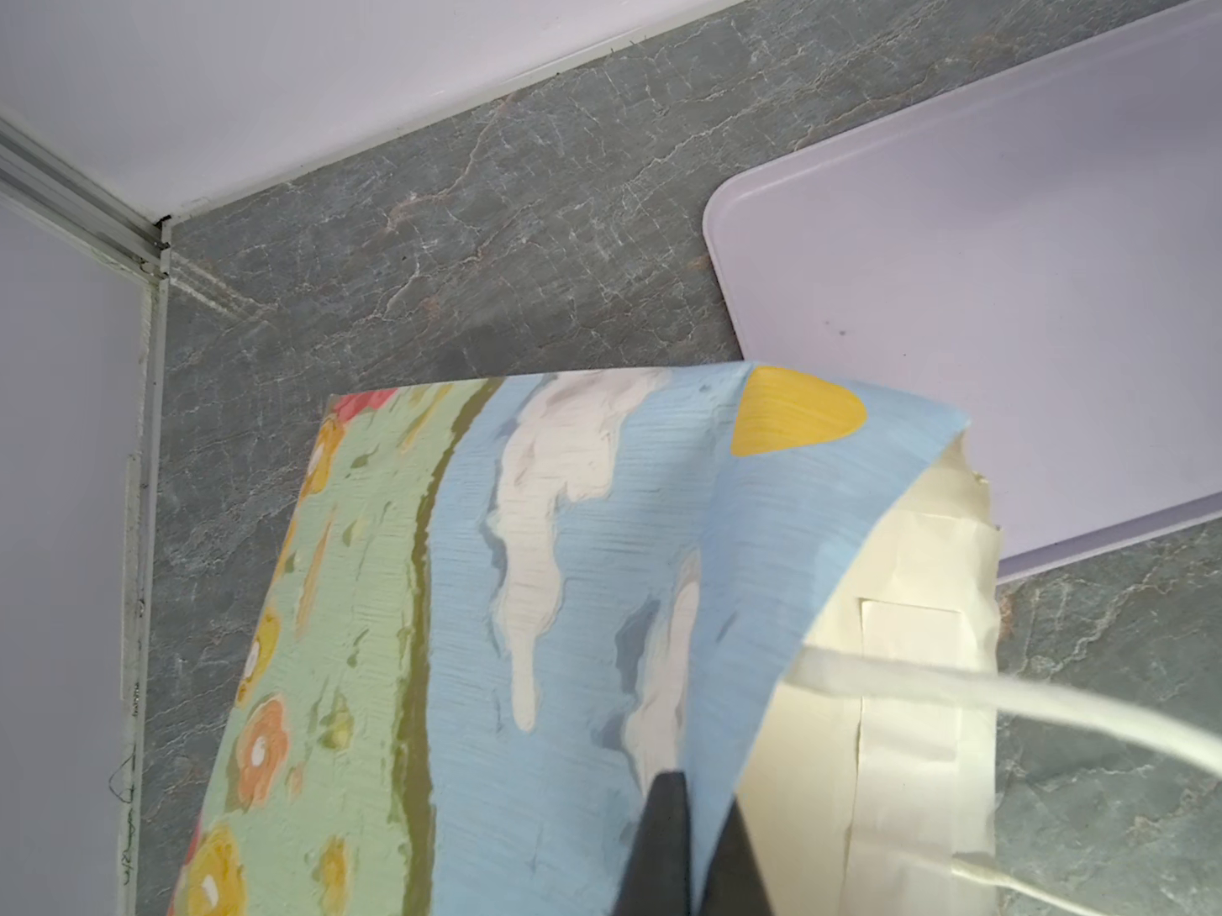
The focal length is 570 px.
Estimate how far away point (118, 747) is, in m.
0.395
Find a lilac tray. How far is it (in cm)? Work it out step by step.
Location: (1086, 250)
Opposite edges: (1030, 63), (1203, 519)
Size in pixels = √((1203 − 1030)² + (519 − 63)²) = 488 px
Real size ≈ 27.3 cm
Depth = focal length × real size / size in pixels = 570 × 27.3 / 488 = 31.9 cm
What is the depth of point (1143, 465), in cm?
28.6
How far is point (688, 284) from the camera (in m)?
0.364
